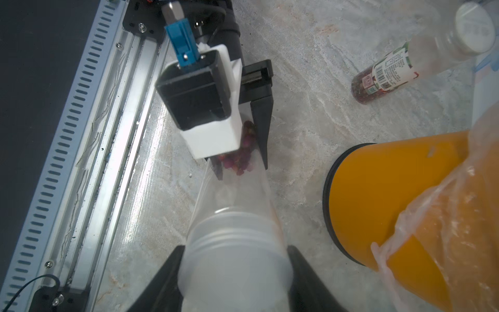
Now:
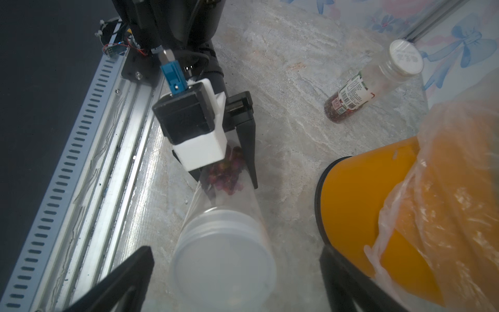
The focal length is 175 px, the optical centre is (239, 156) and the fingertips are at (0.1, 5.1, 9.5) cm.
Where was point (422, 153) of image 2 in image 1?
[472, 158]
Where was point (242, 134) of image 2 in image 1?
[257, 114]
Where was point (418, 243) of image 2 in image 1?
[438, 255]
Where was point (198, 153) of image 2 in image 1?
[210, 141]
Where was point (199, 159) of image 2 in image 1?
[210, 148]
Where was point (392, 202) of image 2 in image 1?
[417, 207]
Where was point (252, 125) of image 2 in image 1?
[270, 103]
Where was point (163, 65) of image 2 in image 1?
[169, 24]
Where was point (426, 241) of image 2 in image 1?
[449, 256]
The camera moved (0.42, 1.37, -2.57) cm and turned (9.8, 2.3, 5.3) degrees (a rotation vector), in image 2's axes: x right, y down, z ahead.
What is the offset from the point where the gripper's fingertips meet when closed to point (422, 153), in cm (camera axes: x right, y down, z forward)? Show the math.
In image 1: (472, 158)
Lens distortion: small
Corrected for the turn = (472, 158) rotated by (-9.8, -2.3, -5.3) degrees = (455, 167)
Disparity in x = 455 - 422 = 33 px
Pixels from centre = 455 - 239 = 216 px
Depth = (focal length * move right - pixels from centre * move ahead) / disparity = (175 * 0.42 - 216 * (-2.57)) / 33 = (73.5 - (-555.12)) / 33 = 628.62 / 33 = 19.0 cm
Right of the camera = (x - centre x) * depth / focal length = (422 - 239) * 19.0 / 175 = 19.9 cm
Down from the camera = (y - centre y) * depth / focal length = (153 - 156) * 19.0 / 175 = -0.3 cm
Offset = (right, down, depth) - fingertips = (19.9, -0.3, 19.0) - (0.1, 5.1, 9.5) = (19.8, -5.4, 9.5) cm
Would closing now pinch that exact spot? no
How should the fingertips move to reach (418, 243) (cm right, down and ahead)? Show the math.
In image 1: (438, 255)
Lens distortion: small
Corrected for the turn = (438, 255) rotated by (-9.8, -2.3, -5.3) degrees = (453, 272)
Disparity in x = 453 - 418 = 35 px
Pixels from centre = 453 - 239 = 214 px
Depth = (focal length * move right - pixels from centre * move ahead) / disparity = (175 * 0.42 - 214 * (-2.57)) / 35 = (73.5 - (-549.98)) / 35 = 623.48 / 35 = 17.8 cm
Right of the camera ~ 18.3 cm
Down from the camera ~ 8.3 cm
Offset = (right, down, depth) - fingertips = (18.3, 8.3, 17.8) - (0.1, 5.1, 9.5) = (18.2, 3.2, 8.3) cm
Would closing now pinch that exact spot? no
